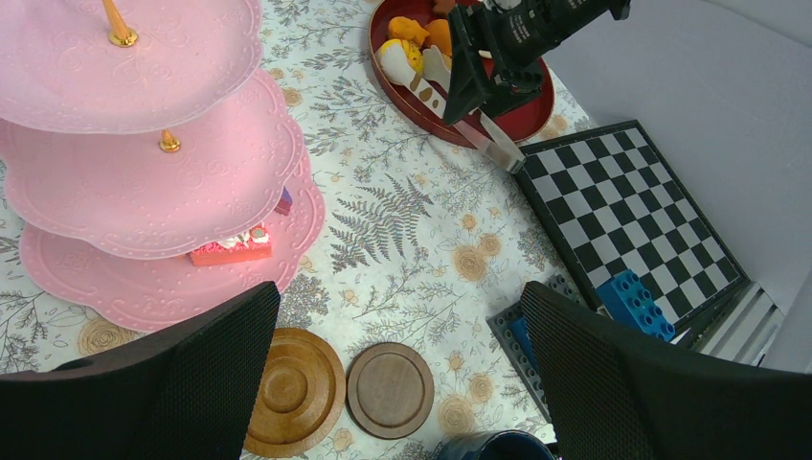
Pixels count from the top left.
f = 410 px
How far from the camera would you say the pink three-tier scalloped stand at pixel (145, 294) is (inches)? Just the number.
14.1
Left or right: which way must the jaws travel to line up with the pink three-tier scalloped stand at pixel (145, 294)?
left
